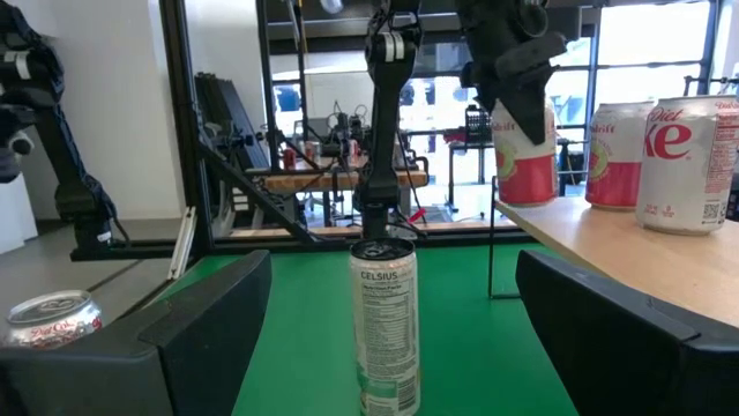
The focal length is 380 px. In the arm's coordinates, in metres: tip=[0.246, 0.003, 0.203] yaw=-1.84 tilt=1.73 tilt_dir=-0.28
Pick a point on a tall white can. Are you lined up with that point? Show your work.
Tall white can: pixel (383, 255)
Going straight down, the gripper lands: below the picture
Gap right in the picture ≈ 0.000 m
Gap up in the picture ≈ 0.159 m
Picture right, in the arm's axes = (cos(yaw), sin(yaw)) = (cos(-1.84), sin(-1.84)) = (-0.266, -0.964)
Picture up, in the arm's axes = (-sin(yaw), cos(yaw)) = (0.964, -0.266)
Move = gap right × picture right + gap up × picture up = 0.000 × (-0.266, -0.964) + 0.159 × (0.964, -0.266) = (0.153, -0.042) m
Goal = tip + move = (0.246, 0.003) + (0.153, -0.042) = (0.399, -0.039) m
Length of the move = √(0.153² + (-0.042)²) = 0.159 m
Lined up (within 0.02 m)? 0.159 ≥ 0.02, so no
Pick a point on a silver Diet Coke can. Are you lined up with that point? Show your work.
Silver Diet Coke can: pixel (54, 318)
Going straight down, the gripper lands: below the picture
Gap right in the picture ≈ -0.270 m
Gap up in the picture ≈ 0.178 m
Picture right, in the arm's axes = (cos(yaw), sin(yaw)) = (cos(-1.84), sin(-1.84)) = (-0.266, -0.964)
Picture up, in the arm's axes = (-sin(yaw), cos(yaw)) = (0.964, -0.266)
Move = gap right × picture right + gap up × picture up = -0.270 × (-0.266, -0.964) + 0.178 × (0.964, -0.266) = (0.243, 0.213) m
Goal = tip + move = (0.246, 0.003) + (0.243, 0.213) = (0.489, 0.216) m
Length of the move = √(0.243² + 0.213²) = 0.323 m
Lined up (within 0.02 m)? 0.323 ≥ 0.02, so no
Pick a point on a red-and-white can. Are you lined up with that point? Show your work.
Red-and-white can: pixel (691, 136)
Going straight down, the gripper lands: below the picture
Gap right in the picture ≈ 0.271 m
Gap up in the picture ≈ 0.224 m
Picture right, in the arm's axes = (cos(yaw), sin(yaw)) = (cos(-1.84), sin(-1.84)) = (-0.266, -0.964)
Picture up, in the arm's axes = (-sin(yaw), cos(yaw)) = (0.964, -0.266)
Move = gap right × picture right + gap up × picture up = 0.271 × (-0.266, -0.964) + 0.224 × (0.964, -0.266) = (0.144, -0.321) m
Goal = tip + move = (0.246, 0.003) + (0.144, -0.321) = (0.390, -0.318) m
Length of the move = √(0.144² + (-0.321)²) = 0.352 m
Lined up (within 0.02 m)? 0.352 ≥ 0.02, so no
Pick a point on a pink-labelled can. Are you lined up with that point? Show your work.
Pink-labelled can: pixel (524, 160)
Going straight down, the gripper lands: below the picture
Gap right in the picture ≈ 0.166 m
Gap up in the picture ≈ 0.319 m
Picture right, in the arm's axes = (cos(yaw), sin(yaw)) = (cos(-1.84), sin(-1.84)) = (-0.266, -0.964)
Picture up, in the arm's axes = (-sin(yaw), cos(yaw)) = (0.964, -0.266)
Move = gap right × picture right + gap up × picture up = 0.166 × (-0.266, -0.964) + 0.319 × (0.964, -0.266) = (0.263, -0.245) m
Goal = tip + move = (0.246, 0.003) + (0.263, -0.245) = (0.509, -0.242) m
Length of the move = √(0.263² + (-0.245)²) = 0.359 m
Lined up (within 0.02 m)? 0.359 ≥ 0.02, so no
